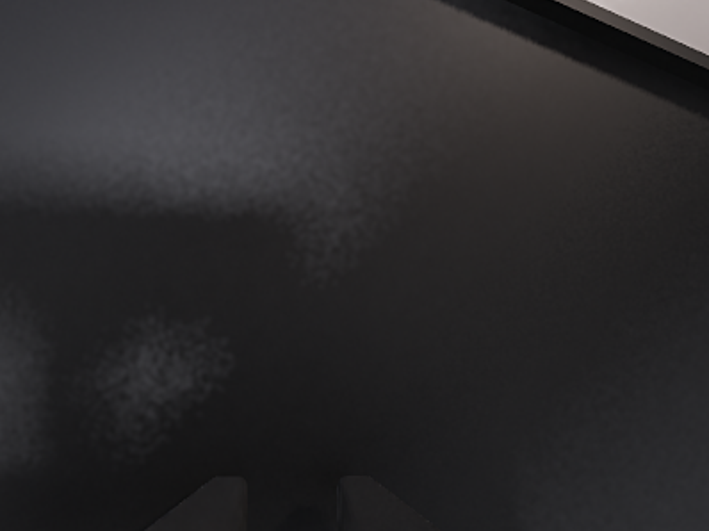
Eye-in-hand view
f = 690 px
**Question:** What distance is the tray at <228, 225> from the camera at?
[a] 131 millimeters
[b] 251 millimeters
[c] 919 millimeters
[d] 480 millimeters
**Answer:** a

**Question:** how much farther is the spot at <586, 75> compared to the spot at <47, 344>
[a] 16 millimeters
[b] 9 millimeters
[c] 29 millimeters
**Answer:** c

**Question:** the camera and the spot at <152, 79> more than 65 millimeters apart?
[a] Yes
[b] No
**Answer:** a

**Question:** Taking depth into account, what's the distance between the tray at <228, 225> and the spot at <455, 150>?
[a] 49 millimeters
[b] 13 millimeters
[c] 25 millimeters
**Answer:** a

**Question:** Which is nearer to us in this shot, the spot at <455, 150> or the spot at <38, 200>?
[a] the spot at <455, 150>
[b] the spot at <38, 200>
**Answer:** b

